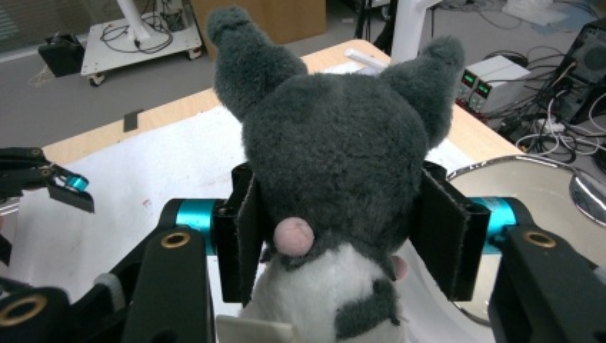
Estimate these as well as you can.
Camera-to-grey plush toy @ (336, 177) range? A rough figure will do. around 81 millimetres
Camera-to-point (598, 147) range? A rough figure will do. around 1141 millimetres
Camera-to-point (322, 282) range? A rough figure will do. around 75 millimetres
Camera-to-point (596, 212) range? A rough figure will do. around 178 millimetres
Camera-to-point (163, 149) range? A rough figure will do. around 419 millimetres
Camera-to-point (210, 62) range? A rough figure will do. around 1821 millimetres
